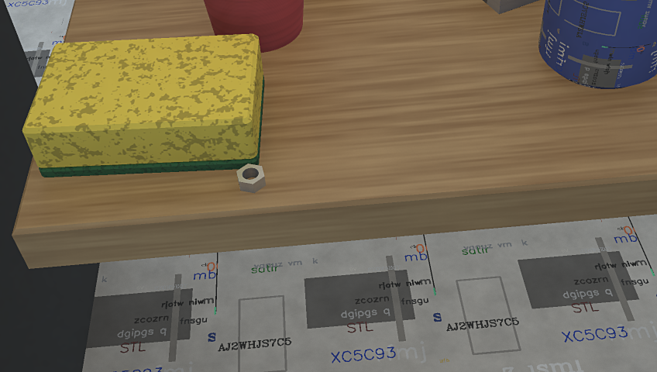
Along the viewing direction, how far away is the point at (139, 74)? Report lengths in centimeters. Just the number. 41.4
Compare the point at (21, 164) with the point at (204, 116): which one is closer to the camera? point at (204, 116)
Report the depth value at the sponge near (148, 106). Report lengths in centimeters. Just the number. 39.6
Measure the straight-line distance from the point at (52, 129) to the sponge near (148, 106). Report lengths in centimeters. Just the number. 4.7
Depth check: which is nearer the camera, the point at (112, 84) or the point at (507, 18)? point at (112, 84)
